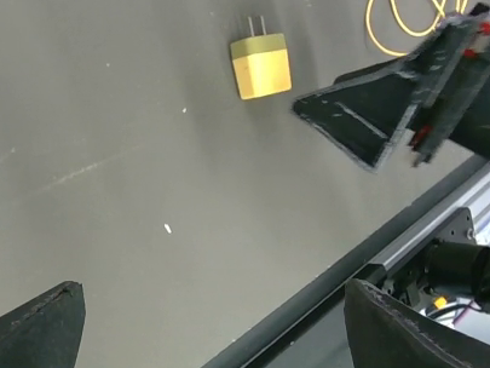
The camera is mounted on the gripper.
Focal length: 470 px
If we only count the gripper's forward direction, how far is the yellow adapter at (260, 57) from the fingertips? [millimeters]
253 mm.
Looking at the image, how far left or right of the fingertips is the yellow adapter at (260, 57)? [millimeters]
36 mm right.
